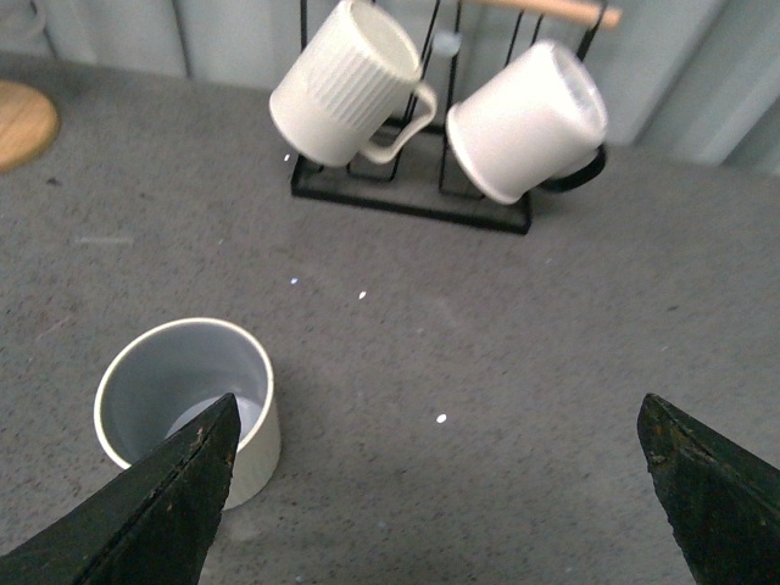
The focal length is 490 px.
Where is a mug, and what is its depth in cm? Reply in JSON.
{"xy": [358, 67], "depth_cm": 32.7}
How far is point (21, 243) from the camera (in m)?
0.38
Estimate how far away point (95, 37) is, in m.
0.50
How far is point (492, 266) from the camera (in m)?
0.42
